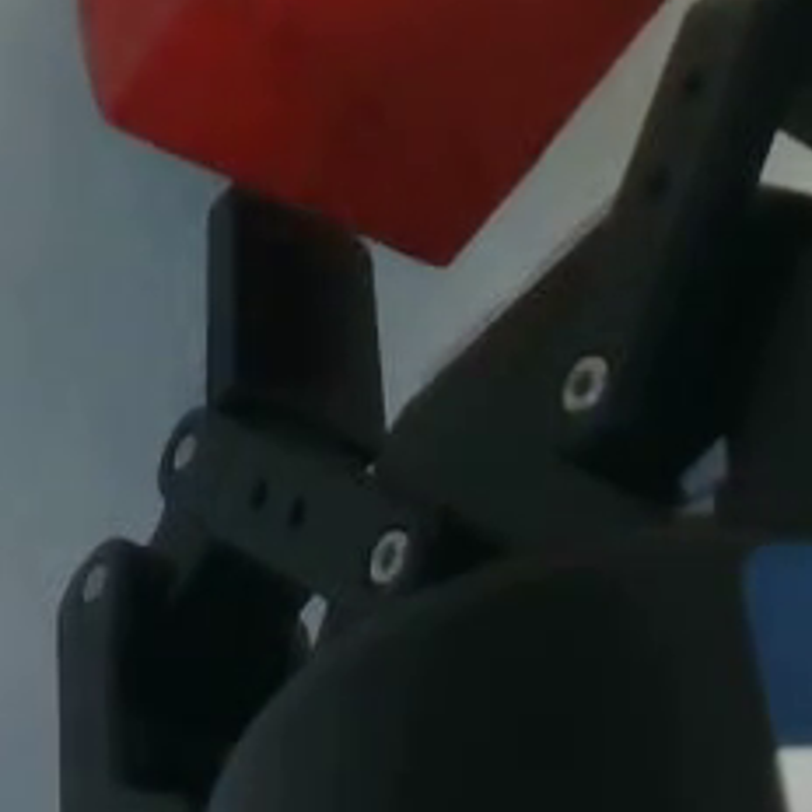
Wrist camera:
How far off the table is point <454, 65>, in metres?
Approximately 0.050 m

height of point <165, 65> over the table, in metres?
Approximately 0.050 m

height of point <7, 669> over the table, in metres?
Approximately 0.000 m

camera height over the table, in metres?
Approximately 0.239 m

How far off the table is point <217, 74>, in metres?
Approximately 0.050 m

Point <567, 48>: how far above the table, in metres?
Approximately 0.050 m

